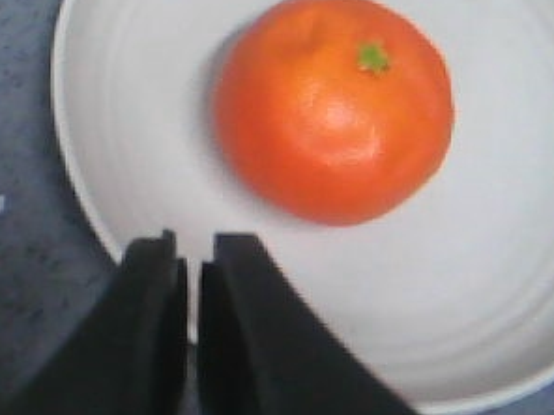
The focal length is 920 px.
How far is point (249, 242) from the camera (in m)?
0.120
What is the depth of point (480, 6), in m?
0.341
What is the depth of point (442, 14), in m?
0.340
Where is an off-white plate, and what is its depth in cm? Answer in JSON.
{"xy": [468, 296], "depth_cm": 29.5}
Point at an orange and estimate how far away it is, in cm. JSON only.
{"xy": [332, 90], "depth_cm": 25.0}
